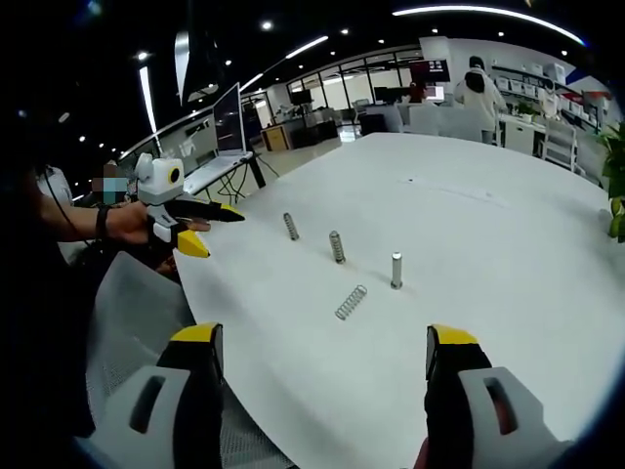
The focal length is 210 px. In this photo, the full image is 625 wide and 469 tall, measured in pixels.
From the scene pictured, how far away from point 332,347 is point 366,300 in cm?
8.0

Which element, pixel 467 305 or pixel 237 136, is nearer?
pixel 467 305

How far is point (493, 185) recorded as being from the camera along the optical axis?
0.41 metres

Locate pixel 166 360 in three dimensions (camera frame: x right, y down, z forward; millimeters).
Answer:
(-69, 54, 60)

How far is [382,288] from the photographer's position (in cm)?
27.5

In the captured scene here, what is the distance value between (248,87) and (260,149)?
2077mm

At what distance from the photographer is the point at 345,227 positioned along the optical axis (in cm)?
41.3

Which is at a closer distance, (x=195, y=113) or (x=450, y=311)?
(x=450, y=311)

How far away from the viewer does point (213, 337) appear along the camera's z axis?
84 millimetres

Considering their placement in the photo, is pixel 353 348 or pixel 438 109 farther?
pixel 438 109

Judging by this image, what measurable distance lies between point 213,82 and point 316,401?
6.00 metres

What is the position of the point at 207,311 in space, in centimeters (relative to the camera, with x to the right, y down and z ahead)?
(-20.5, 12.9, 31.5)

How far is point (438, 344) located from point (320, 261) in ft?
0.92

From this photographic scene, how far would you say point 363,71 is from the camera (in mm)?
4384

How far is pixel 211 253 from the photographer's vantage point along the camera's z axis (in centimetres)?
46.5

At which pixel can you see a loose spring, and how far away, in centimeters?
[352, 303], 27.0 centimeters

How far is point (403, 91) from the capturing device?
395.5 centimetres

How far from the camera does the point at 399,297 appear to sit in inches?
10.11
